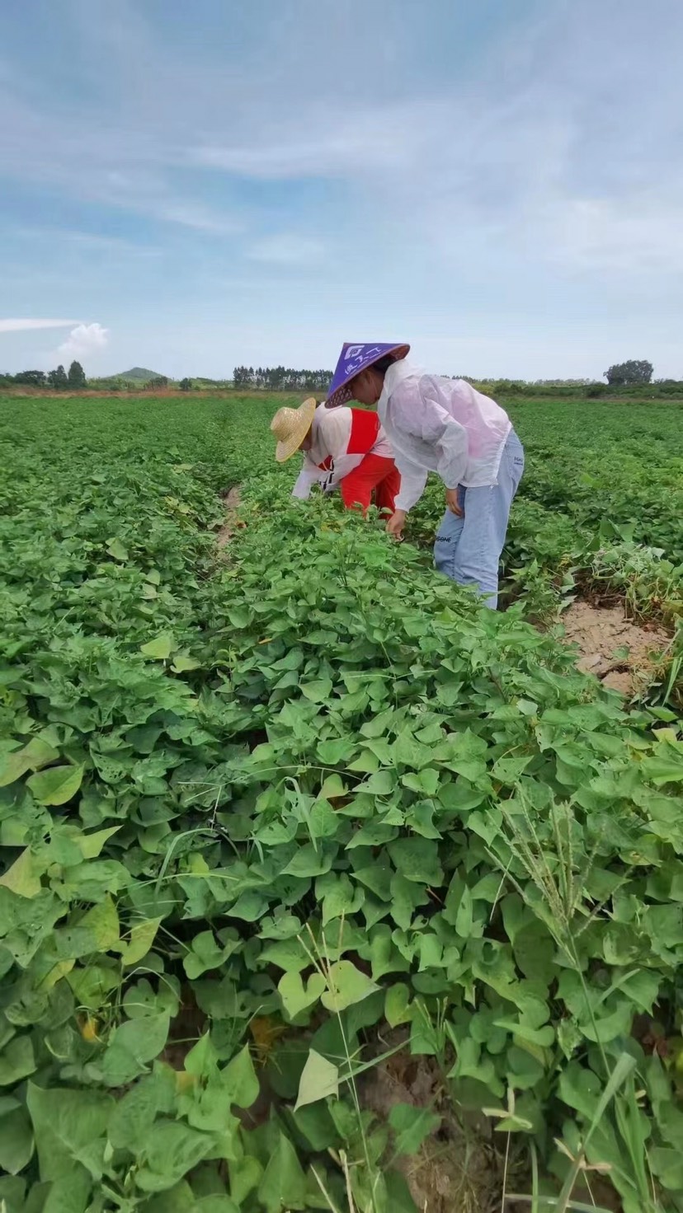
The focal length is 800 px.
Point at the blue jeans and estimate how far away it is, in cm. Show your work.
Position in the image: (480, 528)
Edge pixels: (459, 585), (514, 432)
Span in pixels = √((514 - 459)² + (585 - 432)²) = 163 px
Physical span ≈ 74.3 cm
Depth = focal length · physical span / span in pixels = 800 · 74.3 / 163 = 364.7 cm
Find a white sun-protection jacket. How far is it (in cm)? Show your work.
Position in the image: (440, 431)
Edge pixels: (384, 379), (496, 483)
Span in pixels = √((496 - 384)² + (483 - 379)²) = 153 px
Physical span ≈ 68.3 cm
Depth = focal length · physical span / span in pixels = 800 · 68.3 / 153 = 357.1 cm
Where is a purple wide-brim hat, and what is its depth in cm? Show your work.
Position in the image: (357, 365)
Edge pixels: (325, 401), (392, 341)
Span in pixels = √((392 - 325)² + (401 - 341)²) = 90 px
Physical span ≈ 41.8 cm
Depth = focal length · physical span / span in pixels = 800 · 41.8 / 90 = 371.6 cm
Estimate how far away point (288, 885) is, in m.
1.896
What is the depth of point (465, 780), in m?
1.947
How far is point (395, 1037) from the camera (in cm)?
177.7
